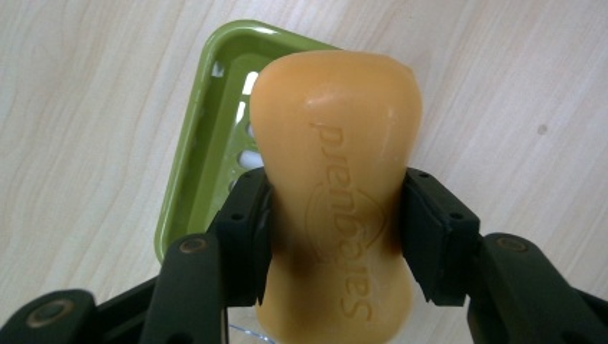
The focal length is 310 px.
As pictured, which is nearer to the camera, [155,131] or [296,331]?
[296,331]

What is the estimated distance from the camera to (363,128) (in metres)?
0.07

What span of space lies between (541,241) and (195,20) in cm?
25.2

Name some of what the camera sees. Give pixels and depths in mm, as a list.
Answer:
- green slotted plastic soap dish (197, 151): 151 mm

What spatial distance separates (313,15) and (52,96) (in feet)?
0.50

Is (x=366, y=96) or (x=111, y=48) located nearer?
(x=366, y=96)

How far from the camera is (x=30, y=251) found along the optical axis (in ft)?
0.59

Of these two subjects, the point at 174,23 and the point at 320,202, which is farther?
the point at 174,23

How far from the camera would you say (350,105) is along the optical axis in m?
0.07

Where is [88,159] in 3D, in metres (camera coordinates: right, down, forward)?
(-0.123, -0.007, 0.176)

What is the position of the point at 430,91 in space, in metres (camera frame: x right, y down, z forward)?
(0.075, -0.048, 0.184)

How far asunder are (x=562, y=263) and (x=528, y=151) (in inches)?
3.17

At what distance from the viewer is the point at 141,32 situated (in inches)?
6.65

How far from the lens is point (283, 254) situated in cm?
8.3

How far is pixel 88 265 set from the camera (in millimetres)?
183

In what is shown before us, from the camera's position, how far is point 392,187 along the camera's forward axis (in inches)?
3.11

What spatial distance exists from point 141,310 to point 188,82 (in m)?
0.14

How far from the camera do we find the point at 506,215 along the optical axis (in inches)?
7.77
